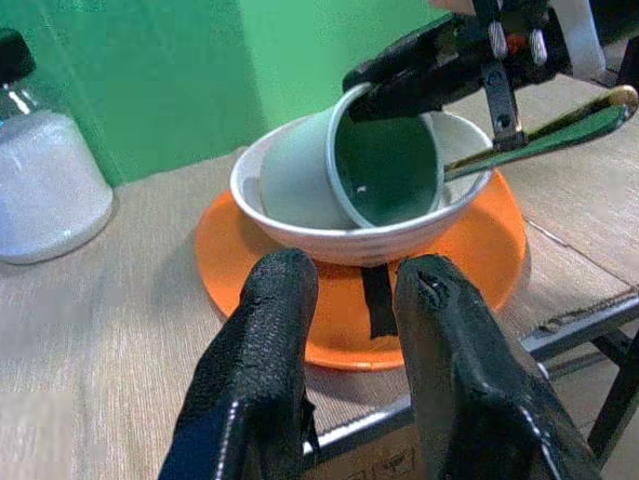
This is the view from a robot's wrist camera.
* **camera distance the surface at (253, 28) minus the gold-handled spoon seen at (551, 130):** 21.2 cm.
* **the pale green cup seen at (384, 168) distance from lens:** 27.9 cm.
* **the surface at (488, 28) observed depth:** 17.3 cm.
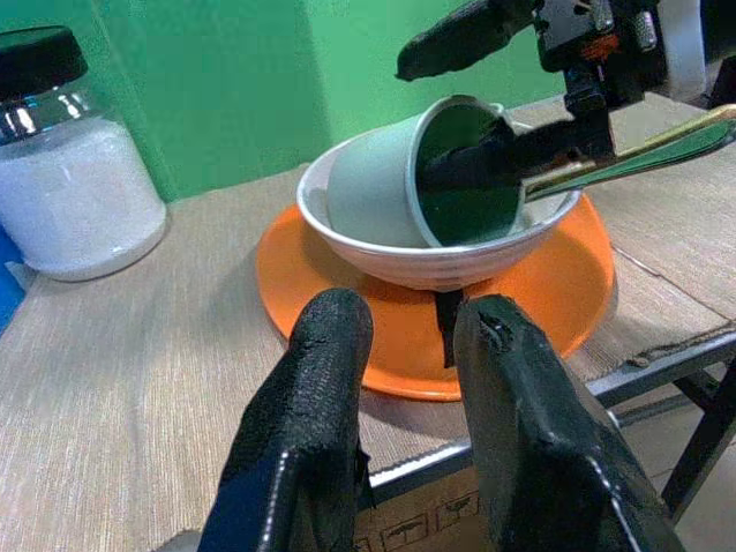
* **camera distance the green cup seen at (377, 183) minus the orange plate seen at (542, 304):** -3.7 cm.
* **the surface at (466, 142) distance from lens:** 24.8 cm.
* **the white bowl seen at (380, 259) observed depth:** 22.7 cm.
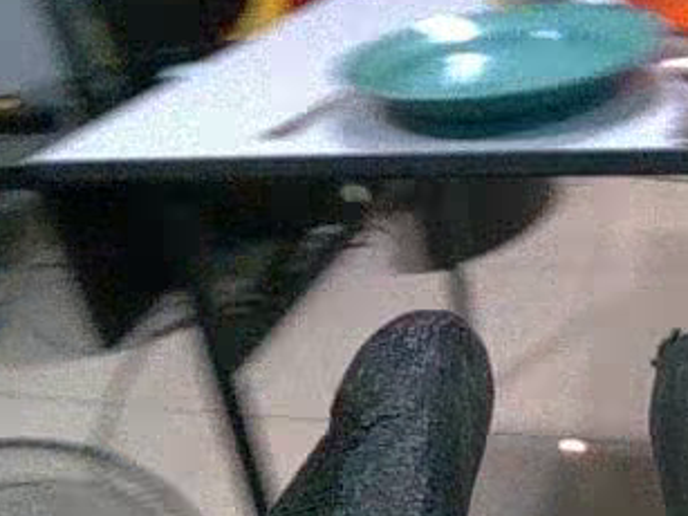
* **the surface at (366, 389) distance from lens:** 7.9 cm.
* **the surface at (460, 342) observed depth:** 8.7 cm.
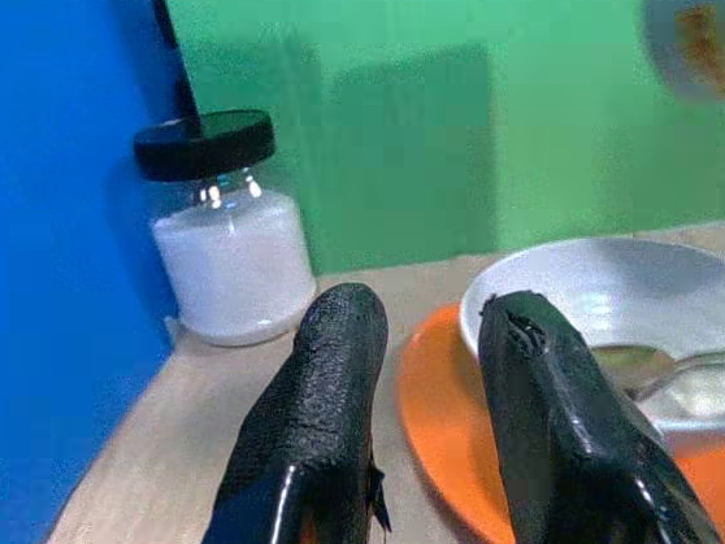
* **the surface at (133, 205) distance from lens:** 39.4 cm.
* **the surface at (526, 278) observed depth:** 32.6 cm.
